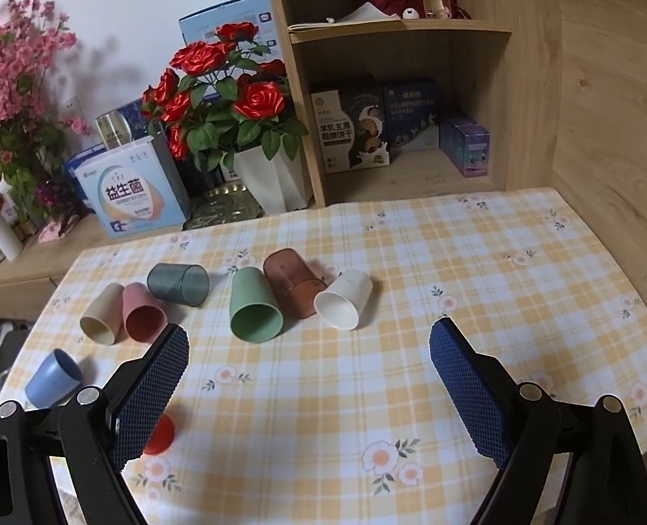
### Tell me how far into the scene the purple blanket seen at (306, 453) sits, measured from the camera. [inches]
I don't see any purple blanket in this image.

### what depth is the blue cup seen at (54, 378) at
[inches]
14.2 inches or so.

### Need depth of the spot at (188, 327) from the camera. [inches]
Roughly 19.2 inches from the viewpoint.

